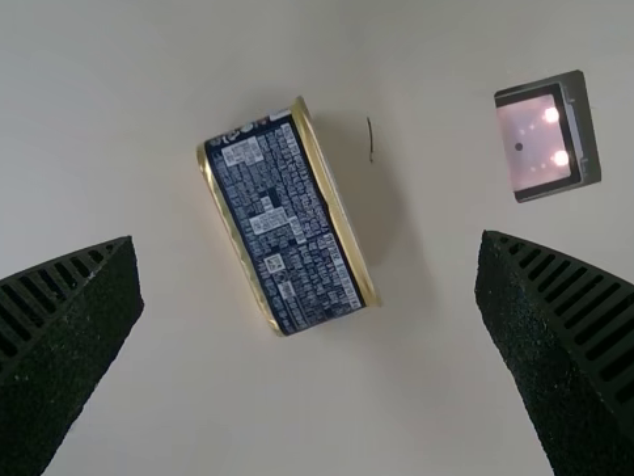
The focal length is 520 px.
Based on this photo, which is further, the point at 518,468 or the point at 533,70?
the point at 518,468

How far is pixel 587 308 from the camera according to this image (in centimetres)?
8.9

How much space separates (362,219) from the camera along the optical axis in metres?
0.273

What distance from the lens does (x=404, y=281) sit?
0.278 m

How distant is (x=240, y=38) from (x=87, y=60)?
75 mm

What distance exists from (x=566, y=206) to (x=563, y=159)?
0.085ft

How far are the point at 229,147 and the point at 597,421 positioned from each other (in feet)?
0.574

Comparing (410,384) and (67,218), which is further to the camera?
(410,384)

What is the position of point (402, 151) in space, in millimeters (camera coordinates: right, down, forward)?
(45, -45, 270)

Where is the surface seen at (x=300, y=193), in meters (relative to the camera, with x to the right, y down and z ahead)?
(-0.007, -0.018, 0.215)

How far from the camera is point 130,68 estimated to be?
258 mm

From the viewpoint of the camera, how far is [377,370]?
28.3cm

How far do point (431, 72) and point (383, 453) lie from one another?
0.692 ft

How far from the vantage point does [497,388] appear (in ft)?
0.946

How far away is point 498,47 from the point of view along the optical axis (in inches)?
10.52

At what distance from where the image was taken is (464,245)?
278 millimetres

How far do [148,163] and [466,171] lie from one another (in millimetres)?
165

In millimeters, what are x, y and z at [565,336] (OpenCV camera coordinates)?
(42, 17, 84)

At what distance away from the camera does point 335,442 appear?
0.940ft

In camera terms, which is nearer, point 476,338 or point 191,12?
point 191,12

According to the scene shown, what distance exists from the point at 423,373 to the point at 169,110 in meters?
0.194
